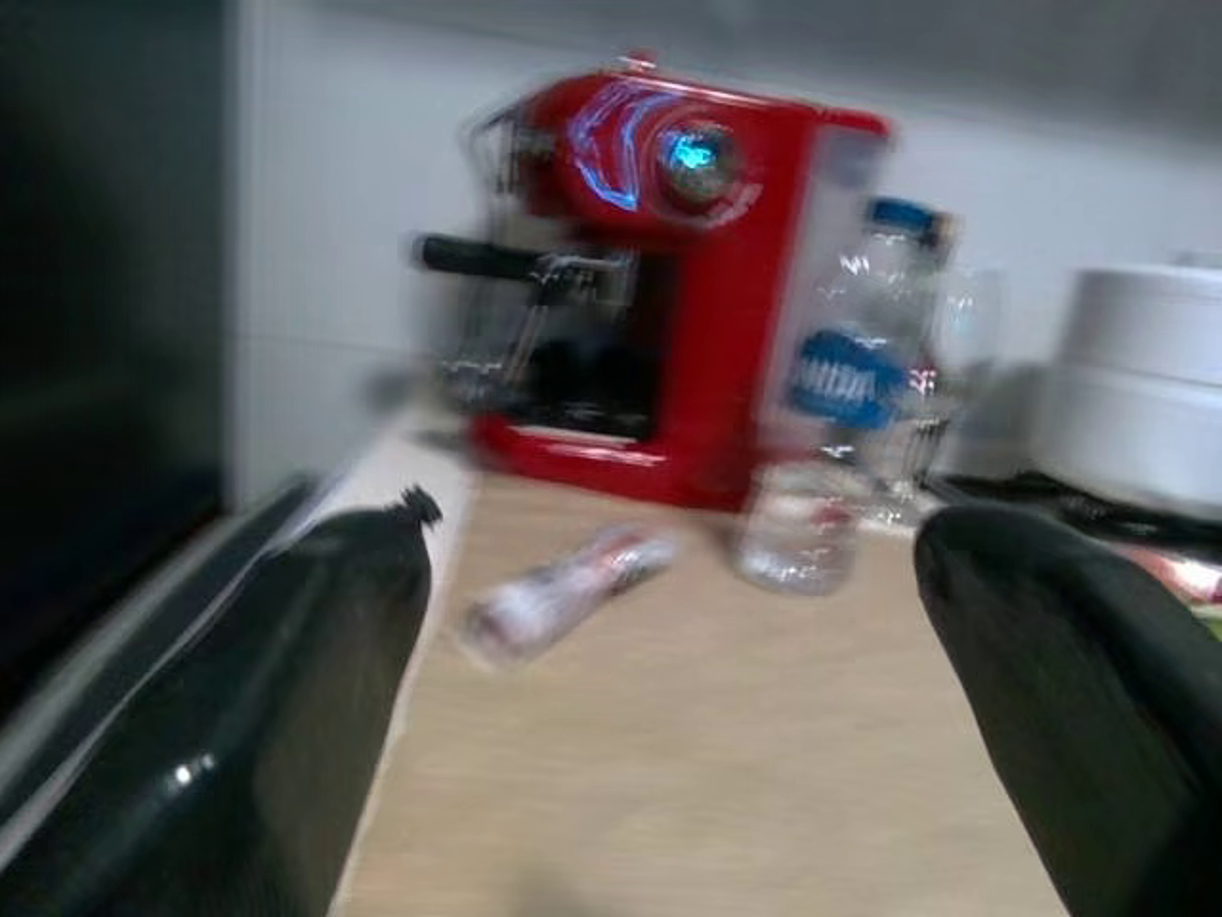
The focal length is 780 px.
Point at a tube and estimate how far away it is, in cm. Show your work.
Pixel: (564, 585)
Edges: (554, 562), (583, 620)
Span in pixels = √((583 − 554)² + (620 − 562)²) = 65 px
Physical span ≈ 3.0 cm
Distance from the camera = focal length × physical span ÷ span in pixels = 780 × 3.0 ÷ 65 = 36.0 cm
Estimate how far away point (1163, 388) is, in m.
0.560
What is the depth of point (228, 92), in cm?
58.5
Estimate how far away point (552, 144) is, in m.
0.484
